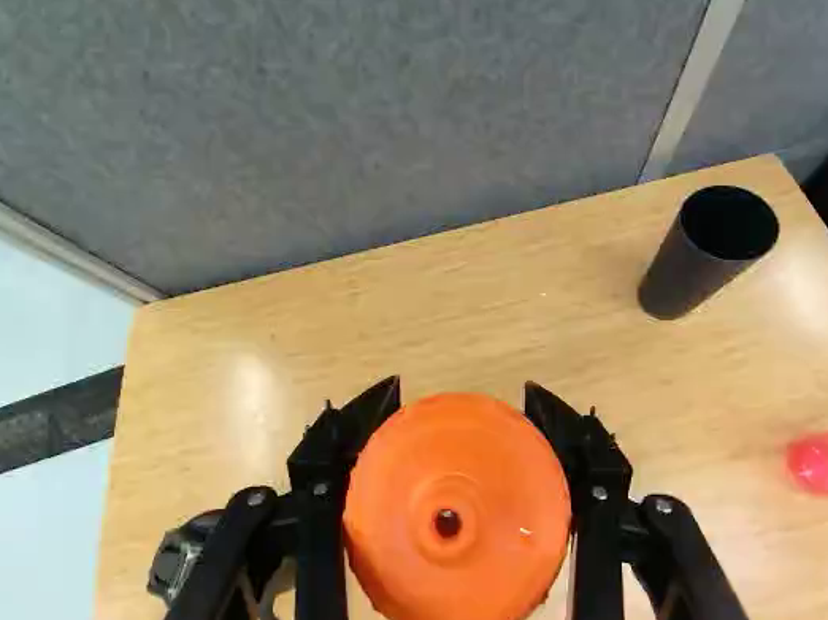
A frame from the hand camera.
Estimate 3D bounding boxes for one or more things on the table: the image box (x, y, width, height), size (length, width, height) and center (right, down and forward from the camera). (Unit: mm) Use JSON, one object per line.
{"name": "black cup", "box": [638, 186, 141, 134], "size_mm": [97, 90, 171], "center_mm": [325, -54, 416]}

